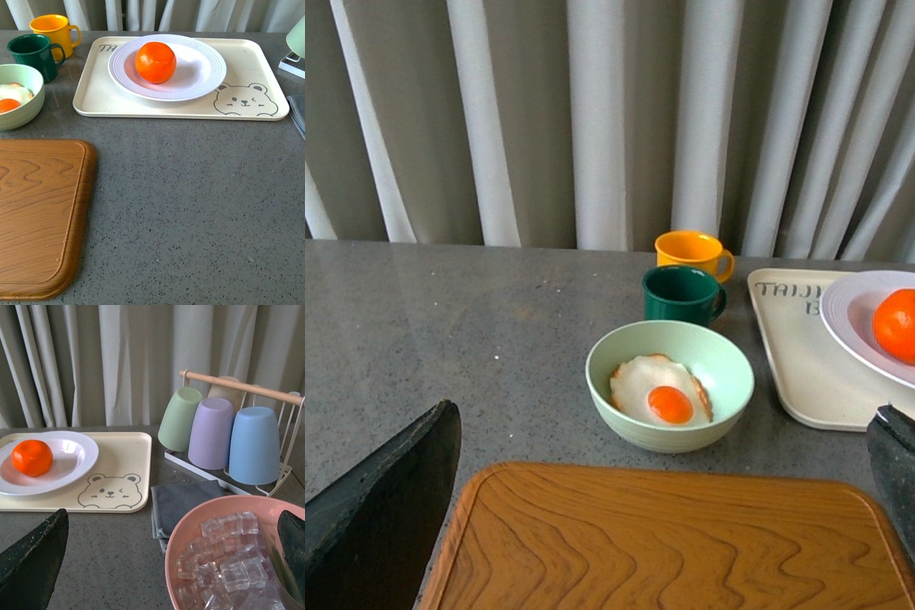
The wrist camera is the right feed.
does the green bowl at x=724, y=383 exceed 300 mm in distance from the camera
Yes.

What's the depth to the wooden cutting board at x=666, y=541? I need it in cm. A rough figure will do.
Around 32 cm.

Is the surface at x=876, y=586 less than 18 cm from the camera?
No.

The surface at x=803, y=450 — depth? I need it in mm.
Around 400 mm.

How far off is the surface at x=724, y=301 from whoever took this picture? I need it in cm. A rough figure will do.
Around 53 cm.

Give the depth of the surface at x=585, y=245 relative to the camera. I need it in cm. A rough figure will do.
Around 71 cm.

